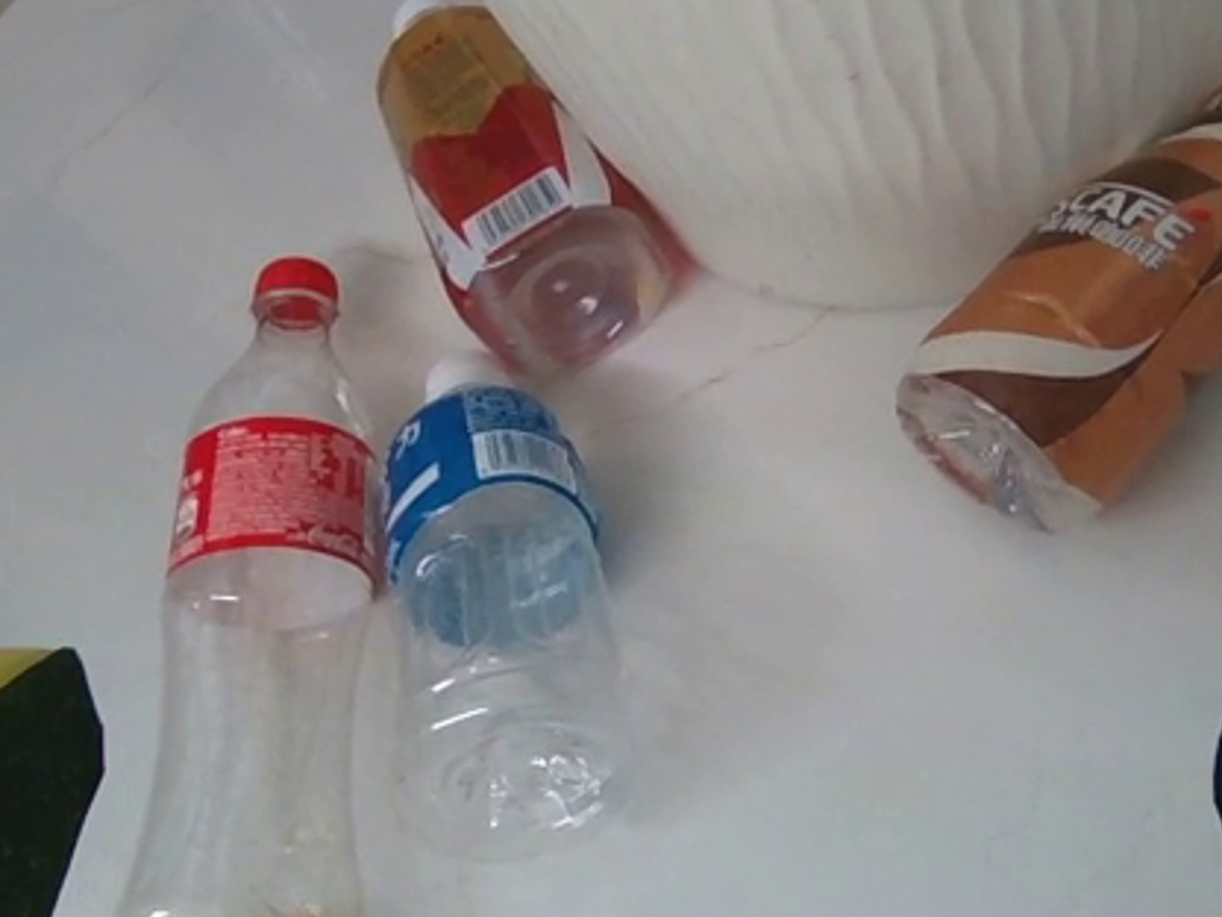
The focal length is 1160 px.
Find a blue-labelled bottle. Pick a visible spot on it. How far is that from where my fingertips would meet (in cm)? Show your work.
Where the fingertips would meet: pixel (657, 709), depth ≈ 9.4 cm
Blue-labelled bottle: pixel (512, 730), depth ≈ 29.5 cm
Ahead = object depth - fingertip depth = 29.5 - 9.4 = 20.1 cm
Right of the fingertips ≈ -3.4 cm
Down from the fingertips ≈ 7.7 cm
Straight-line distance = √(ahead² + right² + down²) = √(20.1² + (-3.4)² + 7.7²) = 21.8 cm
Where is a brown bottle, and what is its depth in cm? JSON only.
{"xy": [1041, 398], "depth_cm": 26.7}
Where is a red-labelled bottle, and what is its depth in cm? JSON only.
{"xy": [559, 260], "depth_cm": 36.2}
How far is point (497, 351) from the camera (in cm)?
37.7
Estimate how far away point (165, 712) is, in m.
0.39
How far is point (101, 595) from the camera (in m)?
0.43
